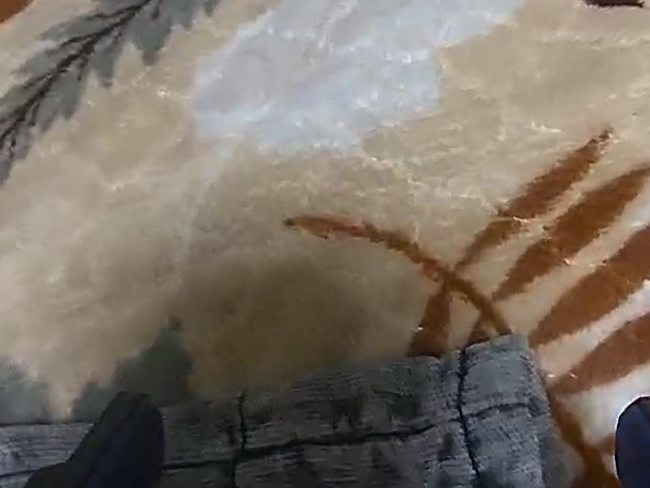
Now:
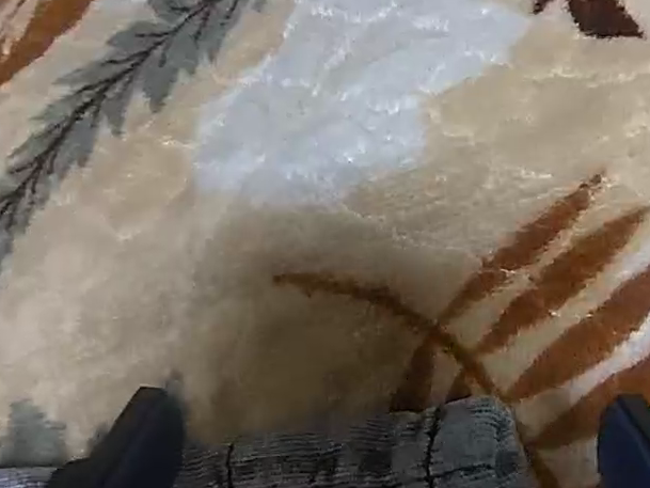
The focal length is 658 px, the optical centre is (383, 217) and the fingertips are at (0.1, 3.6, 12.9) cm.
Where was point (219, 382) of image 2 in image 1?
[224, 329]
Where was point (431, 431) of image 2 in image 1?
[459, 371]
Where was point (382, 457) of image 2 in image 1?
[408, 400]
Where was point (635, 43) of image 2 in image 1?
[636, 12]
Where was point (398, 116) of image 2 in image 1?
[411, 66]
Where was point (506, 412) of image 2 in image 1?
[531, 354]
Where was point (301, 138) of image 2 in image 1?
[308, 86]
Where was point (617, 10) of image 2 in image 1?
out of view
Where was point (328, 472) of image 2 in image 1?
[351, 417]
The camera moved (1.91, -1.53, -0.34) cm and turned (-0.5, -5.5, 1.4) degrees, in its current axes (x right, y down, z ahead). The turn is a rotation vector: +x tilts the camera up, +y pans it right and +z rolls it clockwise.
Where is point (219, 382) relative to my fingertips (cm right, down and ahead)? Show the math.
Same point in image 1: (224, 329)
Lens distortion: small
Corrected for the turn = (224, 329) rotated by (0.5, 5.5, -1.4) degrees = (292, 324)
Shift in x = 292 - 219 = 73 px
Pixels from centre = 292 - 383 = -91 px
Depth = (focal length * move right - pixels from centre * move ahead) / shift = (658 * 1.91 - (-91) * (-0.34)) / 73 = (1256.78 - 30.94) / 73 = 1225.84 / 73 = 16.8 cm
Right of the camera ≈ -4.4 cm
Down from the camera ≈ 4.4 cm
From the fingertips = (right, down, depth) - fingertips = (-4.4, 4.4, 16.8) - (0.1, 3.6, 12.9) = (-4.5, 0.8, 3.9) cm
Is that point where the fingertips would close? no
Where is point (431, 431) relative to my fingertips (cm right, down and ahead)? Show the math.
Same point in image 1: (459, 371)
Lens distortion: small
Corrected for the turn = (459, 371) rotated by (0.5, 5.5, -1.4) degrees = (527, 365)
Shift in x = 527 - 431 = 96 px
Pixels from centre = 527 - 383 = 144 px
Depth = (focal length * move right - pixels from centre * move ahead) / shift = (658 * 1.91 - 144 * (-0.34)) / 96 = (1256.78 - (-48.96)) / 96 = 1305.74 / 96 = 13.6 cm
Right of the camera ≈ 1.0 cm
Down from the camera ≈ 4.6 cm
From the fingertips = (right, down, depth) - fingertips = (1.0, 4.6, 13.6) - (0.1, 3.6, 12.9) = (0.9, 1.0, 0.7) cm
Is that point where the fingertips would close? maybe
